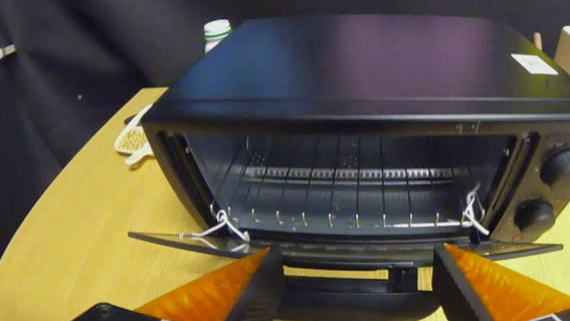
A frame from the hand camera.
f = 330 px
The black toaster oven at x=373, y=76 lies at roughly 0.219 m from the camera.
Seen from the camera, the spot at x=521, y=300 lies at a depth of 0.080 m.
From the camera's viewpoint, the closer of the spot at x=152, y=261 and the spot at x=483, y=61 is the spot at x=483, y=61.
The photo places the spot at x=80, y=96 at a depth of 0.812 m.
